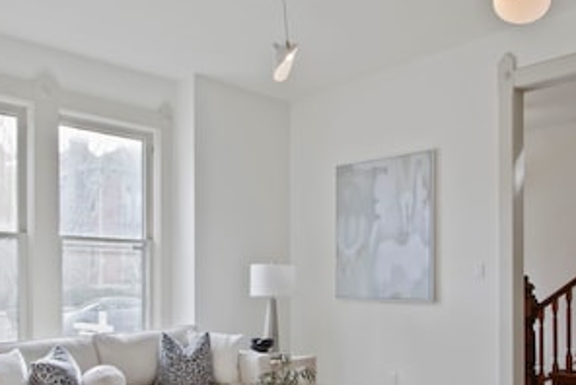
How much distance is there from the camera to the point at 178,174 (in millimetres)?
5256

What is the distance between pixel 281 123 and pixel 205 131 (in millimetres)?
921

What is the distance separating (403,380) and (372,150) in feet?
6.62

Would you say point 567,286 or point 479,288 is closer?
point 479,288

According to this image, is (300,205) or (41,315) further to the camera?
(300,205)

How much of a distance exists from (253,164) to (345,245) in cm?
118

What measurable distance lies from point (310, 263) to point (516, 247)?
2.09 meters

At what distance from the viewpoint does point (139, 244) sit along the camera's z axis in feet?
16.5

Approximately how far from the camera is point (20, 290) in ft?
14.1

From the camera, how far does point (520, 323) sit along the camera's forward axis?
404 cm

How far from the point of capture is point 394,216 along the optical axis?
4.90m

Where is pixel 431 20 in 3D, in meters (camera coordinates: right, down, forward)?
(1.01, -1.17, 4.21)

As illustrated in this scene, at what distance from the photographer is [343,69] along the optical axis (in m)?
5.16

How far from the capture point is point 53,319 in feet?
14.3

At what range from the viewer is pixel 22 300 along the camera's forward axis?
429 cm

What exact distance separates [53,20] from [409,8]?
241cm

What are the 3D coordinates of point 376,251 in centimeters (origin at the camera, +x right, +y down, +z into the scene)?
(78, 53, 500)

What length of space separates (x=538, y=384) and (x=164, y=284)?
3522 mm

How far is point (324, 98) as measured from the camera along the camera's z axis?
5679 mm

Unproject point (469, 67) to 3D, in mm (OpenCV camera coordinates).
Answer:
(1405, -938, 4559)

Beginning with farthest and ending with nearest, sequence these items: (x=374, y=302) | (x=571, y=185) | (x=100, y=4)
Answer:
(x=571, y=185), (x=374, y=302), (x=100, y=4)

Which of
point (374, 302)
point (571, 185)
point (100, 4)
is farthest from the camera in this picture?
point (571, 185)

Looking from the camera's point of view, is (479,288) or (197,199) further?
(197,199)
